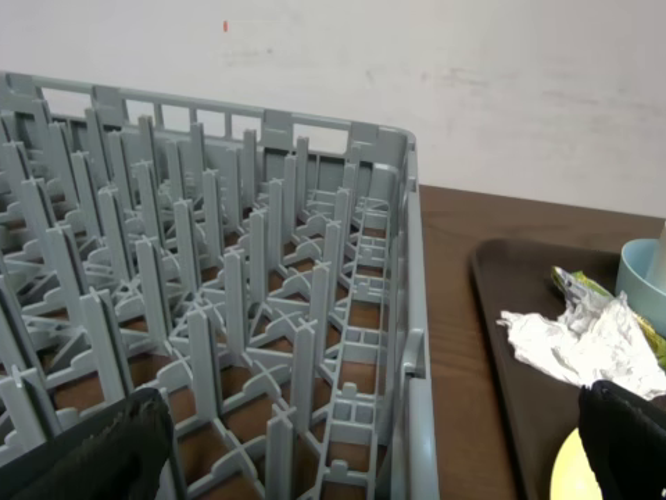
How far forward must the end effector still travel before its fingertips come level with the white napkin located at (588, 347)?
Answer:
0.199 metres
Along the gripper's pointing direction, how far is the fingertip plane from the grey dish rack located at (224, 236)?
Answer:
0.292 metres
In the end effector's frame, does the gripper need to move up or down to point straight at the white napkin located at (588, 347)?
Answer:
Down
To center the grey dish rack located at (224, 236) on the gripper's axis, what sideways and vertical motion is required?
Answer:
Left: 0.128 metres, then down: 0.092 metres
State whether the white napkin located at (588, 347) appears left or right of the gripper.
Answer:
Right
